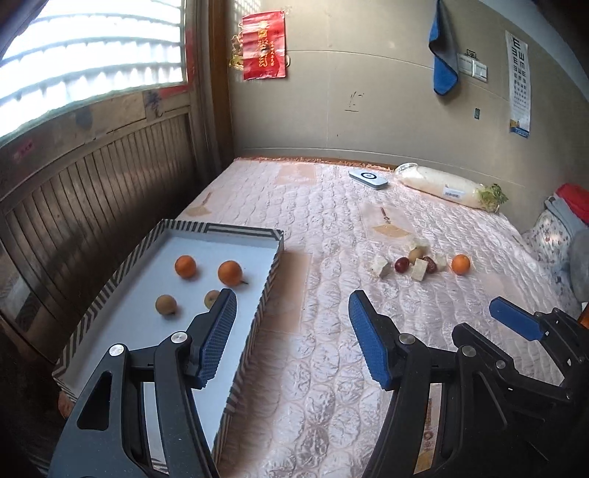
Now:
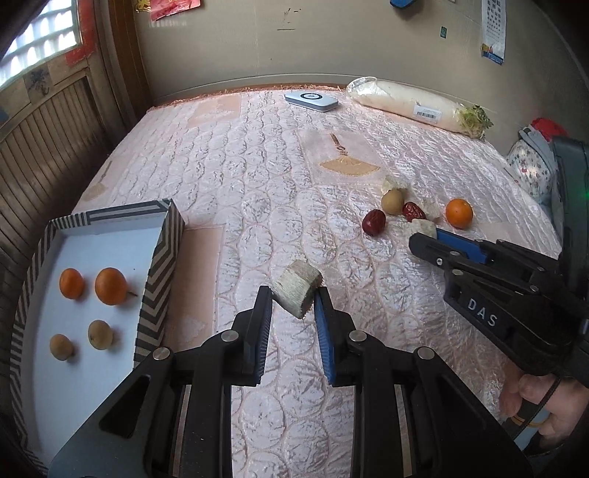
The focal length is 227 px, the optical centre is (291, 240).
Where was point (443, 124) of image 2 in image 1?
[465, 201]
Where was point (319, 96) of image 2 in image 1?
[374, 176]
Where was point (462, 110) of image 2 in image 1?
[481, 190]
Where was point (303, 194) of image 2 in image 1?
[360, 244]
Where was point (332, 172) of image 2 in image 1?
[379, 233]
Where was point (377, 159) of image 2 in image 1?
[410, 227]
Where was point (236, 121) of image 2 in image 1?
[314, 187]
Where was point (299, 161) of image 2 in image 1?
[359, 224]
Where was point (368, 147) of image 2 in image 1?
[405, 219]
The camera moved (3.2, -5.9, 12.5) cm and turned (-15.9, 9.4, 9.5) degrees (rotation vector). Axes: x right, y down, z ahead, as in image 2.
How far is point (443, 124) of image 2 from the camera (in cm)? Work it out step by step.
Same point in image 1: (465, 201)
Lens distortion: too large to triangulate
Depth by eye ≈ 33.6 cm
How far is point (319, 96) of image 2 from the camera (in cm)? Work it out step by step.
Same point in image 1: (374, 176)
Lens distortion: too large to triangulate
Depth by eye ≈ 37.2 cm
